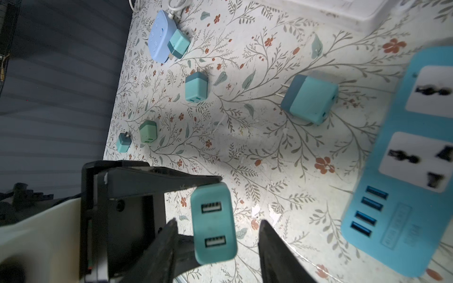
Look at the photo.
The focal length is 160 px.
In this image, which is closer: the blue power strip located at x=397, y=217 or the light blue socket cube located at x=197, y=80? blue power strip
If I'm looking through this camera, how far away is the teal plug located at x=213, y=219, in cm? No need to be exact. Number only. 9
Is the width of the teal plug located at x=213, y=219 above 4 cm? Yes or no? No.
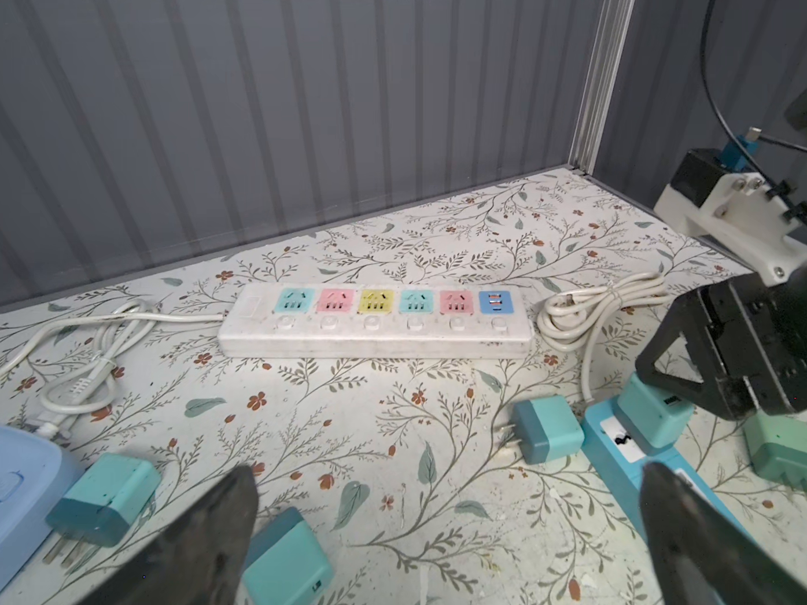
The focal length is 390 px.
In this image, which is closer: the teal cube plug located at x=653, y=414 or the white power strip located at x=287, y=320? teal cube plug
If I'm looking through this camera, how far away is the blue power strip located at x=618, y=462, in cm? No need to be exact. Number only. 28
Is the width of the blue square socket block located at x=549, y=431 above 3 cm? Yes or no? Yes.
